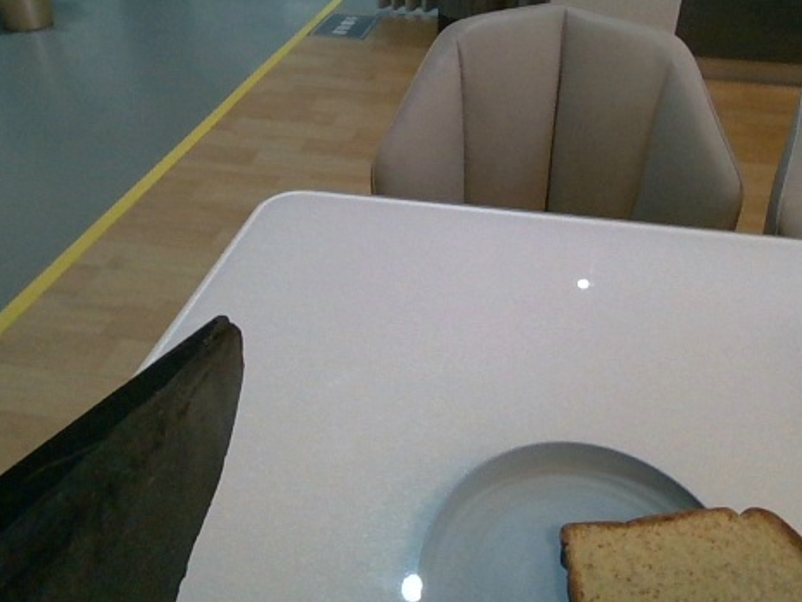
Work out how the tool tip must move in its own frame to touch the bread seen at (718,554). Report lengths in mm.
right: 142, then down: 305, then forward: 161
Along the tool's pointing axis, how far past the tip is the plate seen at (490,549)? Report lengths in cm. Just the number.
18.8
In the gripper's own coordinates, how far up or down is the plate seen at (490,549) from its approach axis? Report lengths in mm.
down: 339
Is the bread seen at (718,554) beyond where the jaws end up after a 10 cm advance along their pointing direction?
yes
